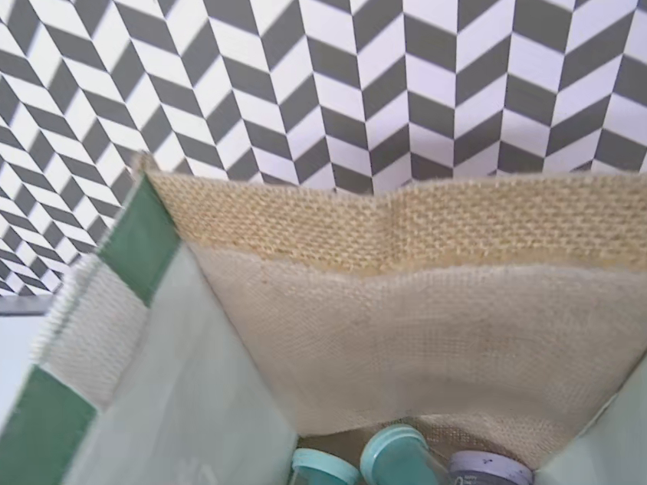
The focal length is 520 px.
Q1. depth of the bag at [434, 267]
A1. Along the camera's viewing axis, the bag at [434, 267] is 17.7 cm out.

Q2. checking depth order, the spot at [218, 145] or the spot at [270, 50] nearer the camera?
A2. In the comparison between the spot at [218, 145] and the spot at [270, 50], the closer to the camera is the spot at [270, 50].

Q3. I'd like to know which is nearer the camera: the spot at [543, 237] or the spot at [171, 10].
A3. Looking at the spot at [543, 237] and the spot at [171, 10], the camera sits closer to the spot at [543, 237].

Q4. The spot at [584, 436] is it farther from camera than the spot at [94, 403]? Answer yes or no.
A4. yes

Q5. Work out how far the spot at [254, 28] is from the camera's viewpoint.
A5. The estimated depth of the spot at [254, 28] from the camera is 26.4 cm.

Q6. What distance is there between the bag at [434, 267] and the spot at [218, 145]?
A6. The direct distance between the bag at [434, 267] and the spot at [218, 145] works out to 18.0 cm.

